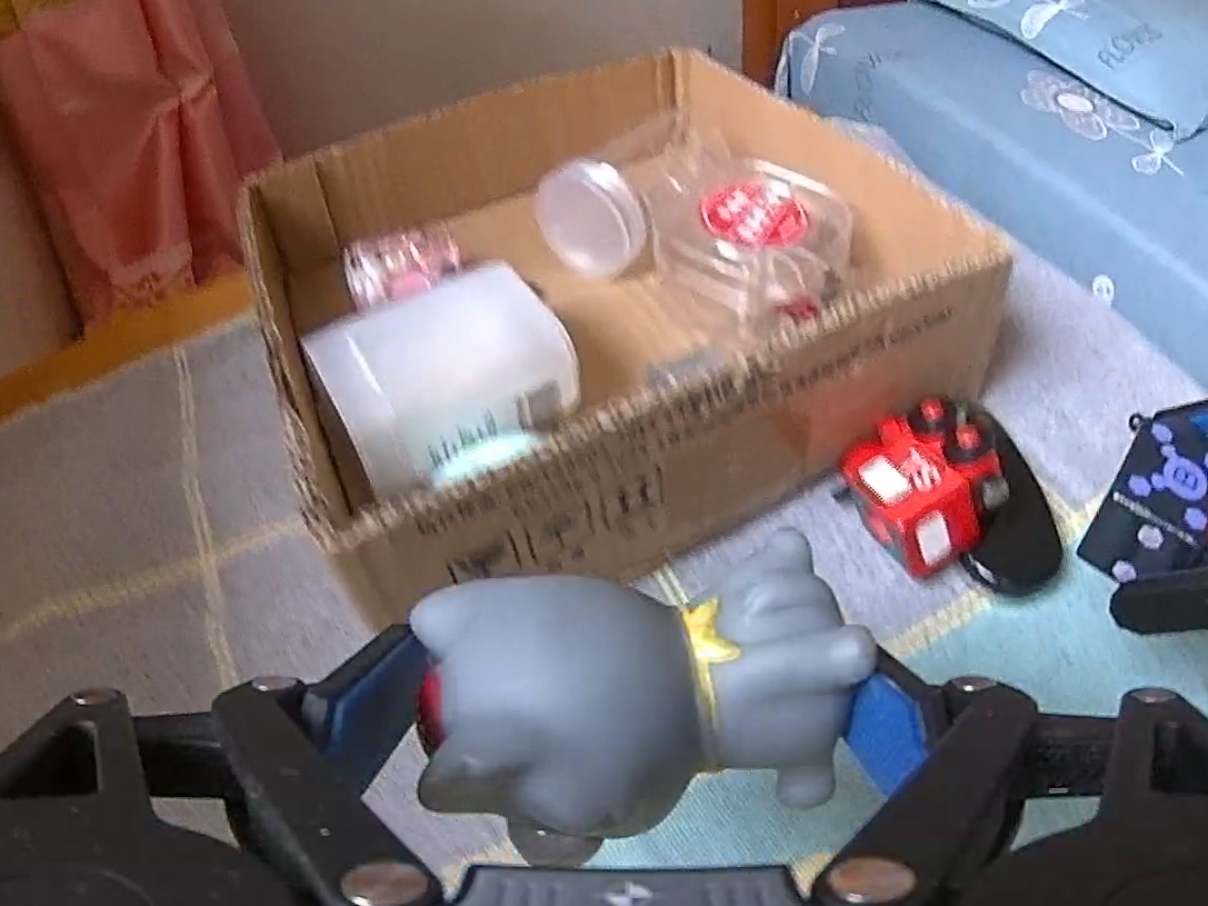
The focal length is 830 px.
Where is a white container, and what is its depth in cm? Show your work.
Position in the image: (438, 375)
Edges: (342, 424), (556, 318)
Size in pixels = √((556 − 342)² + (424 − 318)²) = 239 px
True size ≈ 8.3 cm
Depth = focal length × true size ÷ size in pixels = 830 × 8.3 ÷ 239 = 28.8 cm
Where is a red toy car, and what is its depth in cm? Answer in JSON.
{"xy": [914, 493], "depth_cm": 25.7}
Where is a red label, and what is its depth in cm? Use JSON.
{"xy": [748, 221], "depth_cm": 32.3}
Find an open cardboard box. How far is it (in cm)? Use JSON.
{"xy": [748, 419], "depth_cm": 25.2}
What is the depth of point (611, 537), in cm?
25.6
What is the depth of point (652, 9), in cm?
108.6
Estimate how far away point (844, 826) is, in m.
0.218
